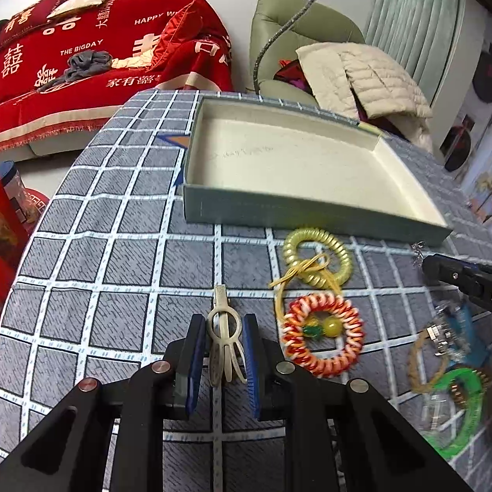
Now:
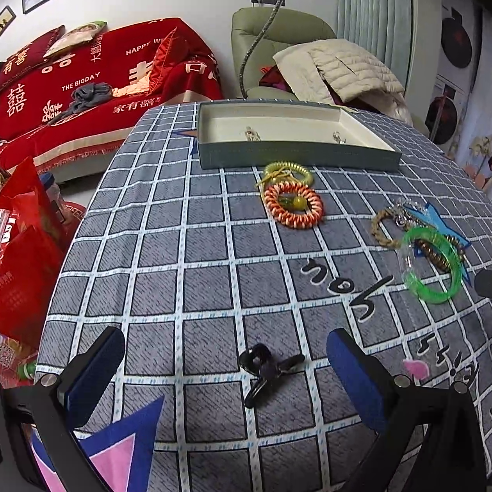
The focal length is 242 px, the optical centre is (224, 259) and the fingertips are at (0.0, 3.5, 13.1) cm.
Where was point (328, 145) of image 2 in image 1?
[374, 213]
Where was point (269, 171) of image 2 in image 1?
[293, 252]
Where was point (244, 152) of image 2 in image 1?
[255, 207]
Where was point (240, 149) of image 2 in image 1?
[248, 202]
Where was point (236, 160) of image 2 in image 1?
[241, 217]
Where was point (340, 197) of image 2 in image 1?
[381, 304]
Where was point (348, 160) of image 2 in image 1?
[393, 231]
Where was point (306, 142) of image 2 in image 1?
[347, 206]
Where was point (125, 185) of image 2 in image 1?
[71, 232]
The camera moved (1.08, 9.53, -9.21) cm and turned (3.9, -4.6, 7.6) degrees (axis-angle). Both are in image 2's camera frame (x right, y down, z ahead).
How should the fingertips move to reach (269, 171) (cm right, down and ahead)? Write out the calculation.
Match in image 1: (293, 252)
Lens distortion: small
Corrected for the turn = (293, 252) rotated by (-3.9, 4.6, -7.6) degrees = (314, 258)
Shift in y = 258 - 171 = 87 px
Pixels from centre = 258 - 259 = -1 px
Depth = (focal length * move down - pixels from centre * move ahead) / shift = (242 * 9.53 - (-1) * (-9.21)) / 87 = (2306.26 - 9.21) / 87 = 2297.05 / 87 = 26.4 cm
Right of the camera: about 5.2 cm
Down from the camera: about -10.2 cm
From the fingertips = (right, down, depth) - fingertips = (5.2, -10.2, 26.4) - (0.0, 3.5, 13.1) = (5.2, -13.7, 13.3) cm
Would closing now pinch that exact spot? no
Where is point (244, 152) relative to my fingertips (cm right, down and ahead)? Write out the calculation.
Match in image 1: (255, 207)
Lens distortion: too large to triangulate
Depth: about 25.8 cm
Right of the camera: about 2.2 cm
Down from the camera: about -12.4 cm
From the fingertips = (right, down, depth) - fingertips = (2.2, -12.4, 25.8) - (0.0, 3.5, 13.1) = (2.2, -15.9, 12.7) cm
Would closing now pinch that exact spot? no
